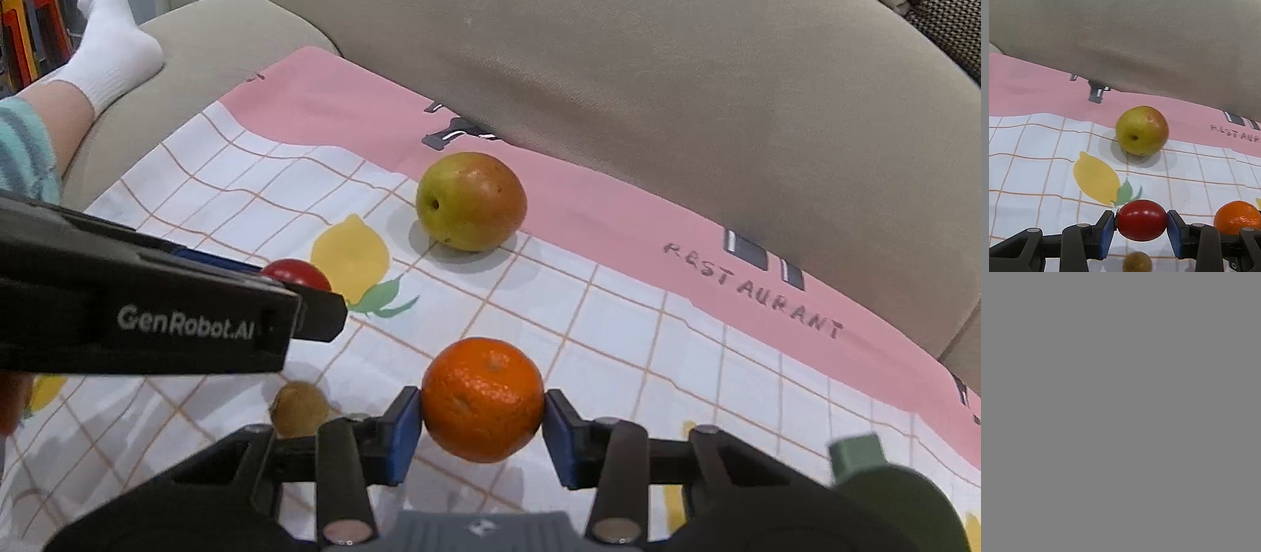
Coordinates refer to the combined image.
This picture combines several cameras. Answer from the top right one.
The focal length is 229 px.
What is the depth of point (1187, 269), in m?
0.205
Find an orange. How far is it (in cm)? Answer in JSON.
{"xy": [1237, 216], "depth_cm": 16.5}
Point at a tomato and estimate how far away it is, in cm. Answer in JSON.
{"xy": [1142, 220], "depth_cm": 14.6}
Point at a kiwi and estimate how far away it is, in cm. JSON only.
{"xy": [1137, 265], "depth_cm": 17.9}
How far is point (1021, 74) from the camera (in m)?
0.326
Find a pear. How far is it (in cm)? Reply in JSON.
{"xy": [1142, 130], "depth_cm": 25.1}
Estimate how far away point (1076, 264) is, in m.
0.072
